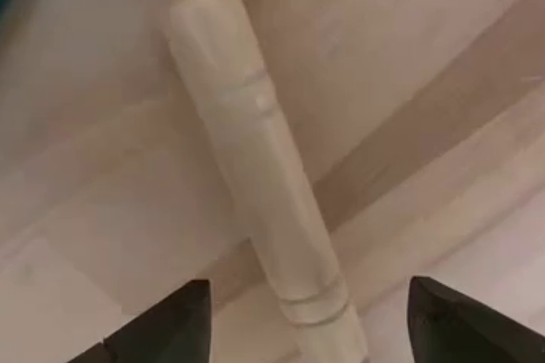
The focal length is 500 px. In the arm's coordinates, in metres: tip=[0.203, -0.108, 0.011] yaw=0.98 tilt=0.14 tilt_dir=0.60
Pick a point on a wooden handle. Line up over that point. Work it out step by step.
Wooden handle: at (210, 31)
Where the gripper would land: (307, 282)
Gap right in the image ≈ -0.020 m
Gap up in the image ≈ 0.054 m
Image right, in the arm's axes = (cos(yaw), sin(yaw)) = (cos(0.98), sin(0.98)) = (0.557, 0.830)
Image up, in the arm's axes = (-sin(yaw), cos(yaw)) = (-0.830, 0.557)
Move = gap right · image right + gap up · image up = -0.020 · (0.557, 0.830) + 0.054 · (-0.830, 0.557) = (-0.056, 0.013) m
New position = tip + move = (0.203, -0.108) + (-0.056, 0.013) = (0.147, -0.095) m
Distance to move = √((-0.056)² + 0.013²) = 0.057 m
Lined up before the move (within 0.02 m)? 0.057 ≥ 0.02, so no
